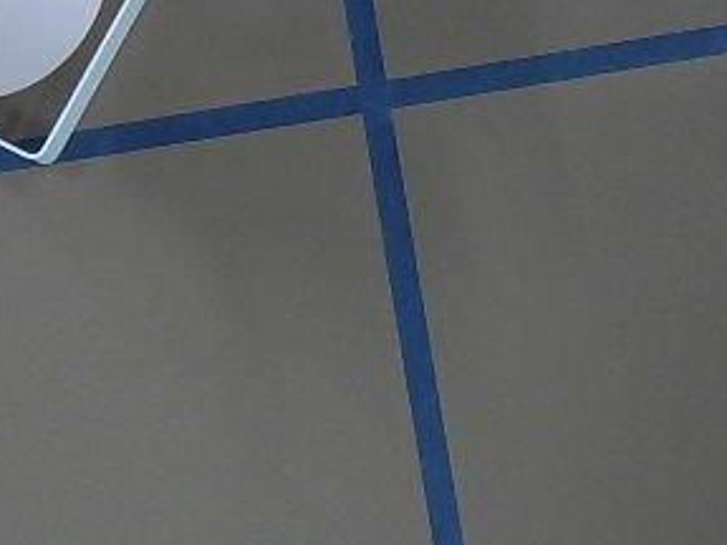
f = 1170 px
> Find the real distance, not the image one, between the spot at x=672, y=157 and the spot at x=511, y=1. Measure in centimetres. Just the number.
8
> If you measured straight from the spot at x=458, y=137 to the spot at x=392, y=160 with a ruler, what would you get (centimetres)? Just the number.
2
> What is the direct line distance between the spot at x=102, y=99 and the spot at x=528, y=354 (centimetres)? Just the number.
17
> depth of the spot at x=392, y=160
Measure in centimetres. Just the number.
39
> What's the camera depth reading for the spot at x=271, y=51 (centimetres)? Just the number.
40
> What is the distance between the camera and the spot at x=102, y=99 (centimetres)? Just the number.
40
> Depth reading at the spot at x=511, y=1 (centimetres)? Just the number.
40
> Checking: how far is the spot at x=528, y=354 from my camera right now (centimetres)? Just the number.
39
